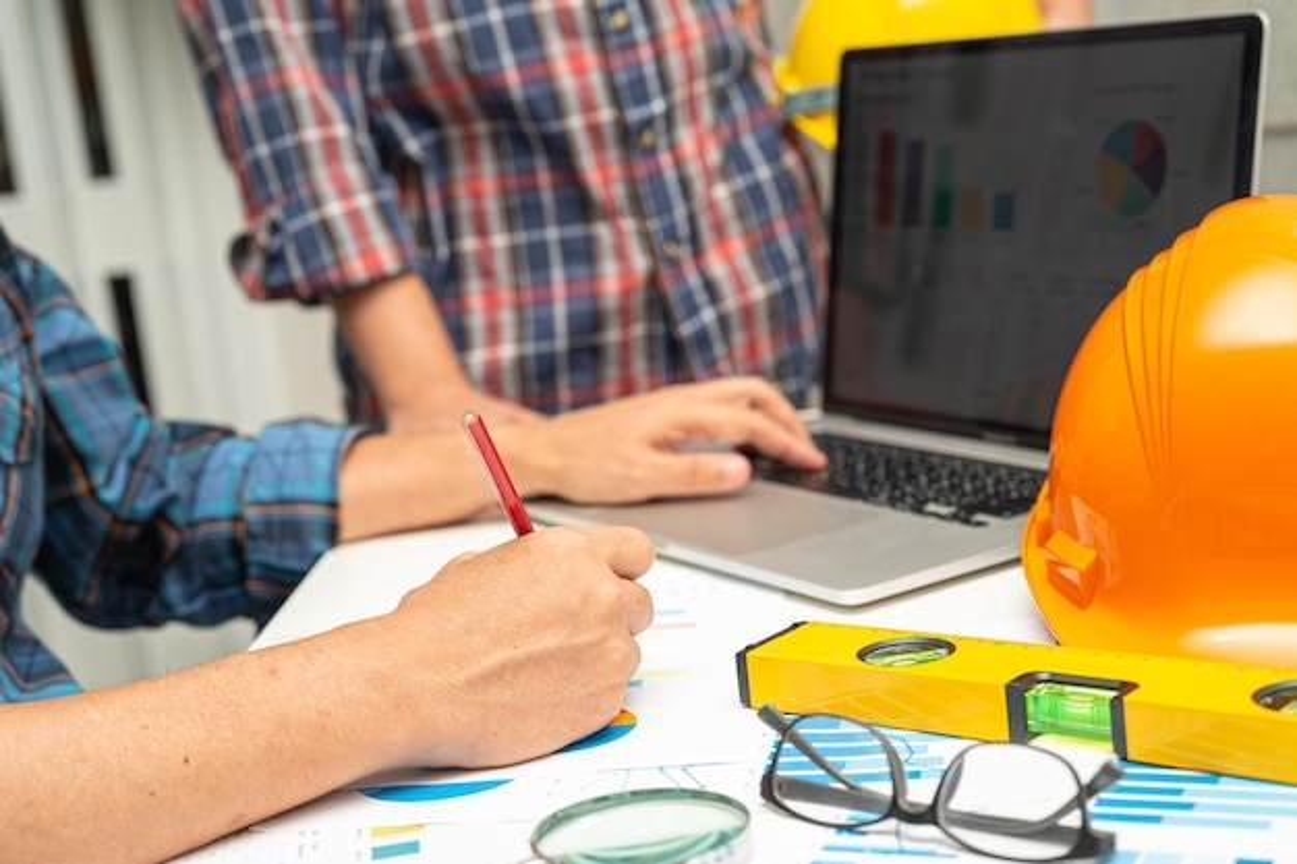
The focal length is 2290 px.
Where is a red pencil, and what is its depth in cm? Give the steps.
Location: (498, 473)
Edges: (469, 411), (527, 533)
Size in the image = √((527 − 469)² + (533 − 411)²) = 135 px
Physical size ≈ 6.4 cm
Distance = focal length × physical size / size in the image = 2290 × 6.4 / 135 = 108.6 cm
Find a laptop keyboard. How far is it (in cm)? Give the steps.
Location: (912, 479)
Edges: (753, 461), (1034, 496)
Size in the image = √((1034 − 753)² + (496 − 461)²) = 283 px
Physical size ≈ 16.5 cm
Distance = focal length × physical size / size in the image = 2290 × 16.5 / 283 = 133.5 cm
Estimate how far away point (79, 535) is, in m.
1.392
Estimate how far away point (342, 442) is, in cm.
138.9
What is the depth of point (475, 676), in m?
1.023
